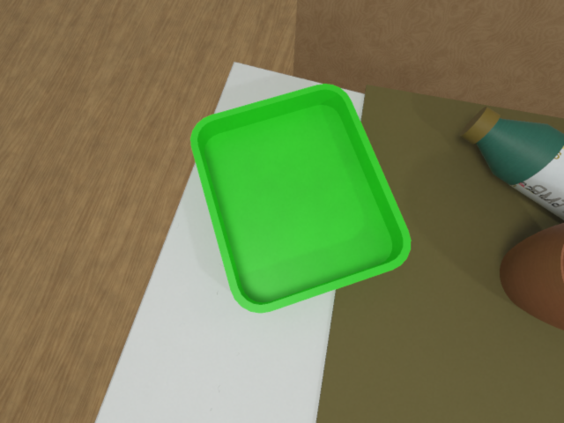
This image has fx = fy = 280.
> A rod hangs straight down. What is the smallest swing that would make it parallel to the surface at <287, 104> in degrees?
0
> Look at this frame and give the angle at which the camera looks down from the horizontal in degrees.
76
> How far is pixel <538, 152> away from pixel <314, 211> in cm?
18.1
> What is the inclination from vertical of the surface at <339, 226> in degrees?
90
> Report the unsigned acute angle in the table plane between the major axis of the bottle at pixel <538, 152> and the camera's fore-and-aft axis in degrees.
52
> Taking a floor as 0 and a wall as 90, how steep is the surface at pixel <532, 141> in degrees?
30
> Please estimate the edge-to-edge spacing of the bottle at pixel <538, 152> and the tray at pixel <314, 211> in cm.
8.3
